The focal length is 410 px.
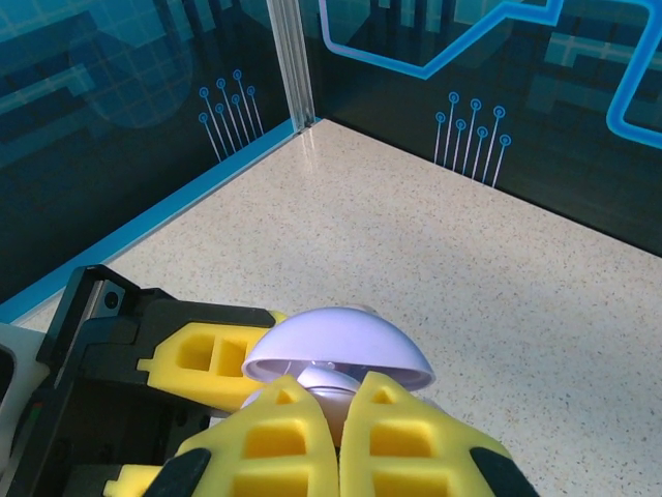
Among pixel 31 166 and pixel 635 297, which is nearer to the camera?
pixel 635 297

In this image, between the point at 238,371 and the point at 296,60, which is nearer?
the point at 238,371

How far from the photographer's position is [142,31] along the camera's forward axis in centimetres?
58.2

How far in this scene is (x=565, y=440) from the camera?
40.1 cm

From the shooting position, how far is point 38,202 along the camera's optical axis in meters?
0.587

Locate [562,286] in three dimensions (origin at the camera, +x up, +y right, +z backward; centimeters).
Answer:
(-4.3, 29.6, -51.7)

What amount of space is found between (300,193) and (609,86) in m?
0.447

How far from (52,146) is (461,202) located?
23.91 inches

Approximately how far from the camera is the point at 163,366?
11.1cm

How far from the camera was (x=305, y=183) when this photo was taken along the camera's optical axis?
0.706 meters

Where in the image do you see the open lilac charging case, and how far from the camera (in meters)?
(336, 346), 0.093 meters

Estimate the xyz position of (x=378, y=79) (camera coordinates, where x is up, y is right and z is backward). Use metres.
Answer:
(0.296, 0.078, -0.688)

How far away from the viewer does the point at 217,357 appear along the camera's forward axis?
114mm

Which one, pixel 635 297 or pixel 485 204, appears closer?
pixel 635 297

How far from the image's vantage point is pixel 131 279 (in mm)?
601

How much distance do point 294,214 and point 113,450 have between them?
54.9cm

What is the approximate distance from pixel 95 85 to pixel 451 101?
0.521 metres

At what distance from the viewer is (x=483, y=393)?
43.9 cm
